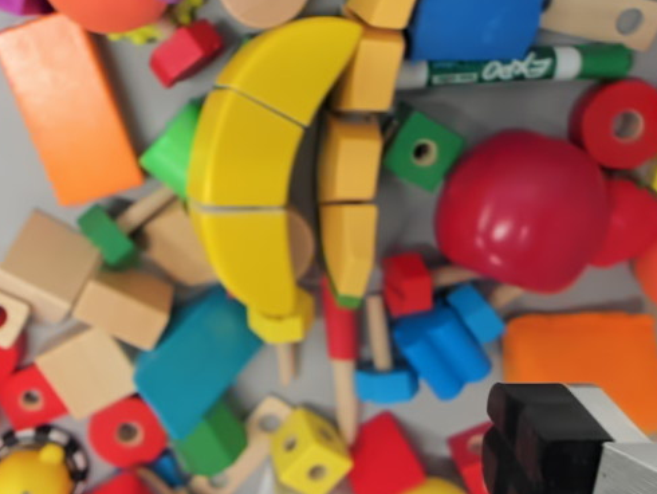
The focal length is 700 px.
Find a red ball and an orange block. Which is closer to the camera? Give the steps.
Red ball: at (522, 218), depth ≈ 30.1 cm
Orange block: at (51, 61), depth ≈ 33.2 cm
Depths: 30.1 < 33.2
Closer: red ball
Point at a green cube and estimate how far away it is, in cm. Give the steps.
Location: (427, 148)
Opposite edges: (404, 178), (436, 122)
Size in pixels = √((436 - 404)² + (178 - 122)²) = 64 px
Real size ≈ 3.0 cm
Distance from the camera = focal length · real size / size in pixels = 700 · 3.0 / 64 = 32.8 cm
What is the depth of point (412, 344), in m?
0.355
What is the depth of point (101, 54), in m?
0.349
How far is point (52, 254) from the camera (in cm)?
36.8
